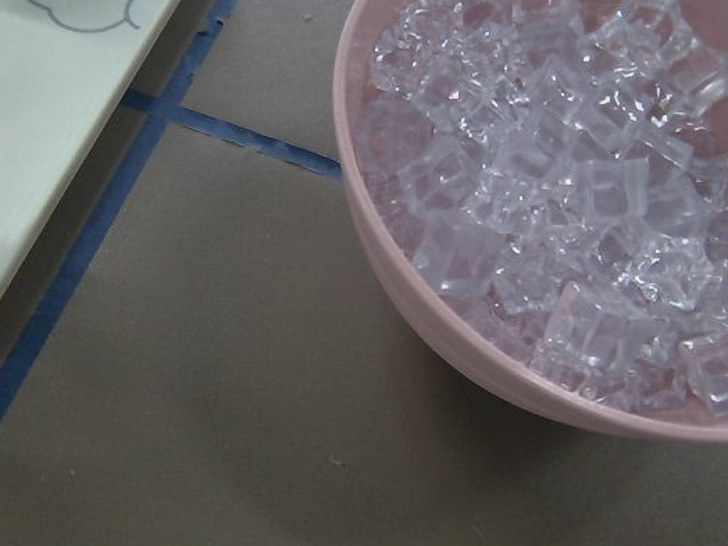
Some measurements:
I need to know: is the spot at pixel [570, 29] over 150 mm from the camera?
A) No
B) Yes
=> B
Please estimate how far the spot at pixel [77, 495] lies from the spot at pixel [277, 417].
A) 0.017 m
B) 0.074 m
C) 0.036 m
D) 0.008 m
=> B
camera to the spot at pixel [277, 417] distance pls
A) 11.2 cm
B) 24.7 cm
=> B
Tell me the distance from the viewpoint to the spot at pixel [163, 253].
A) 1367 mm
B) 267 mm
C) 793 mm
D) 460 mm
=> B
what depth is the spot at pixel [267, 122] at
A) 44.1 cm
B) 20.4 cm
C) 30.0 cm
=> C
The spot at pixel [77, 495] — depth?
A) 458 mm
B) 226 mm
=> B
